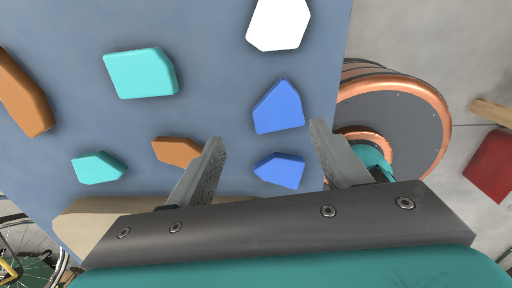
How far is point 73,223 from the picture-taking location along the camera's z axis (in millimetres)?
277

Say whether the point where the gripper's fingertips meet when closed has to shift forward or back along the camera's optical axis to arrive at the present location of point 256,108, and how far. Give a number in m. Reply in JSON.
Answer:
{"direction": "forward", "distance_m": 0.033}

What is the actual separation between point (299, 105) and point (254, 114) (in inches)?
1.75

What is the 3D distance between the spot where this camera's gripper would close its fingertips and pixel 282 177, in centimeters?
9.3

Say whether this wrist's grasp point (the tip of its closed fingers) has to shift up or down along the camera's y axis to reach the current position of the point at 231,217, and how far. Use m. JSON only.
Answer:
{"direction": "down", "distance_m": 0.029}

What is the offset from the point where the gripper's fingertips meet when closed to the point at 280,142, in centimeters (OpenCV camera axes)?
(2.1, 0.3, 6.7)

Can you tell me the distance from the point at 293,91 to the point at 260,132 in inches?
2.09

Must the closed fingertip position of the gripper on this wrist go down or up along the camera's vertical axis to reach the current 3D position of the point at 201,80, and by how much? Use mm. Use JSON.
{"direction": "up", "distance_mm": 59}

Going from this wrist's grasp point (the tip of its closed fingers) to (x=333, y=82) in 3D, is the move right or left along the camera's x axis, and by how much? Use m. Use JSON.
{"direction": "right", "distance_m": 0.067}

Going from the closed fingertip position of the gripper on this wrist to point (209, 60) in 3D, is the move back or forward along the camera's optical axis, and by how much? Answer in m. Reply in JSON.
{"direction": "forward", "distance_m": 0.025}

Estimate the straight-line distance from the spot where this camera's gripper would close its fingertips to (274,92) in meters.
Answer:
0.050

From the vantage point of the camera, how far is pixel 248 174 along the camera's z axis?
24.9 cm

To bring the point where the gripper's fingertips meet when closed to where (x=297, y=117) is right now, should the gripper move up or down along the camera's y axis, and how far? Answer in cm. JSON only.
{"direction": "up", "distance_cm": 2.2}

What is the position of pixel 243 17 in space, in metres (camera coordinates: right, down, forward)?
(-0.010, -0.106, 0.158)

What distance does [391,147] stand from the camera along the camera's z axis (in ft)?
2.049

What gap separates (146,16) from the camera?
0.162 meters

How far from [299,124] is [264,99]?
0.044 meters

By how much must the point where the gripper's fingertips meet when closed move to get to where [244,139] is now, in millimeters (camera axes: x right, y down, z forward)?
(-21, -1, 68)

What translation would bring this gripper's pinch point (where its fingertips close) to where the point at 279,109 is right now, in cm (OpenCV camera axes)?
(1.5, -2.9, 3.1)

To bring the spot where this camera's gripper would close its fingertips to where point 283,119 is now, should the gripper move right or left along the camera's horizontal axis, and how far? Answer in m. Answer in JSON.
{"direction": "right", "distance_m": 0.020}
